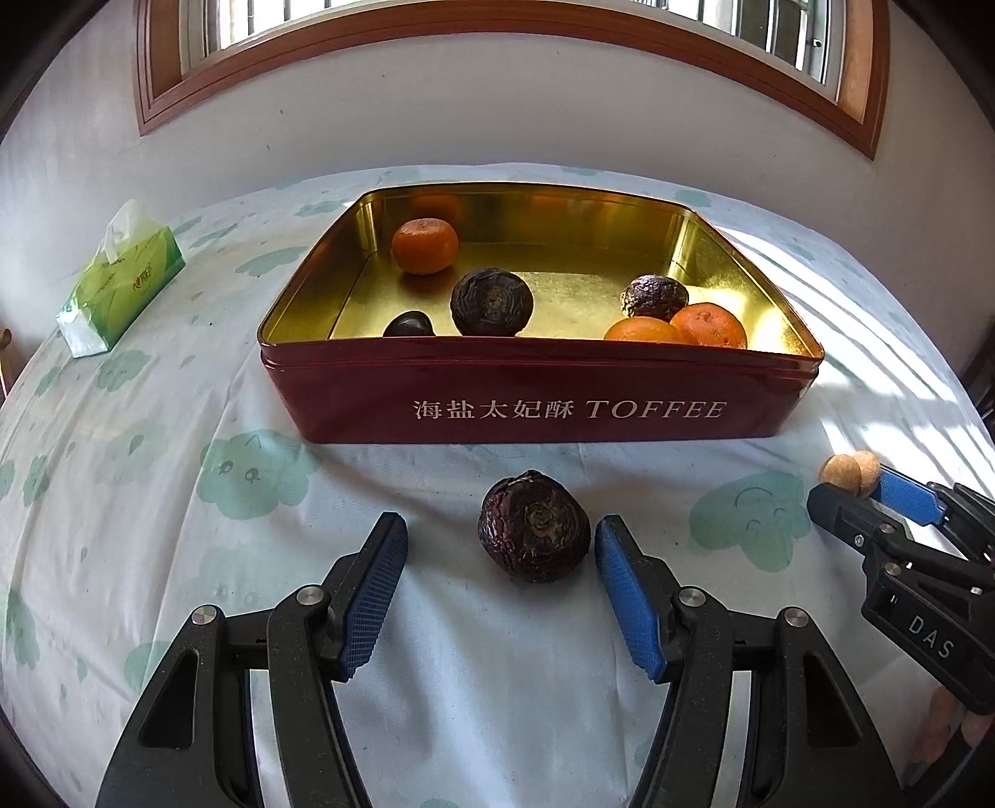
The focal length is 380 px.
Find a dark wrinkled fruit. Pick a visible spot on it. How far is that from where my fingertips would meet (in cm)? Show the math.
Where the fingertips would meet: pixel (499, 519), depth ~ 13.1 cm
Dark wrinkled fruit: pixel (533, 528), depth ~ 10.5 cm
Forward = object depth - fingertip depth = 10.5 - 13.1 = -2.6 cm
Right of the fingertips ~ 1.0 cm
Down from the fingertips ~ -0.4 cm
Distance = sqrt(forward**2 + right**2 + down**2) = sqrt((-2.6)**2 + 1.0**2 + (-0.4)**2) = 2.8 cm
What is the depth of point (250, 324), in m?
0.198
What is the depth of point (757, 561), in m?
0.116
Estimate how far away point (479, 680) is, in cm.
9.3
